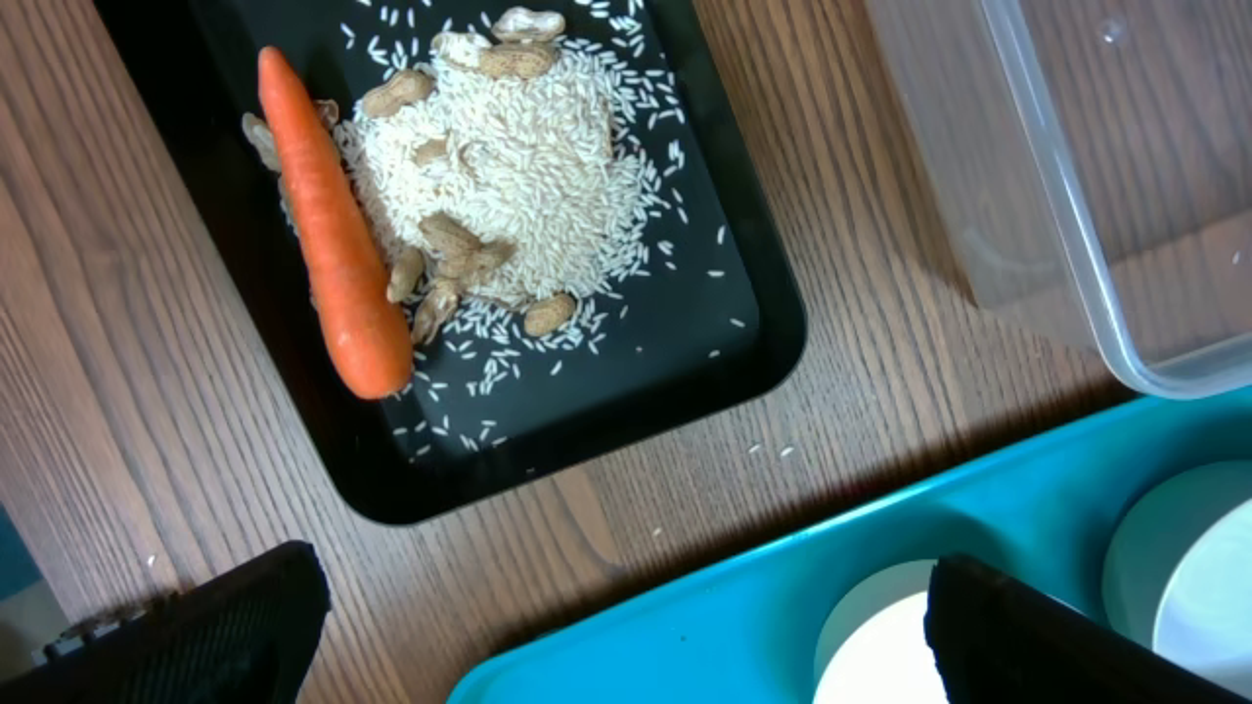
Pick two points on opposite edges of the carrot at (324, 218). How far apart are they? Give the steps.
Physical size ~ 13.6 cm
Edges: (262, 49), (388, 394)
Apparent size = sqrt((388 - 262)**2 + (394 - 49)**2) = 367 px
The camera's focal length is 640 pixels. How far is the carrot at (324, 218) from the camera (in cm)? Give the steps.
Depth = focal length * physical size / apparent size = 640 * 13.6 / 367 = 23.7 cm
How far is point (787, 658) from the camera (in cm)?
28.4
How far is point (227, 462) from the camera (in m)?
0.284
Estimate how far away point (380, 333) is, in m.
0.243
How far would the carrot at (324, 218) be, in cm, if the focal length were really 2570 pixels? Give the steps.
Depth = focal length * physical size / apparent size = 2570 * 13.6 / 367 = 95.2 cm
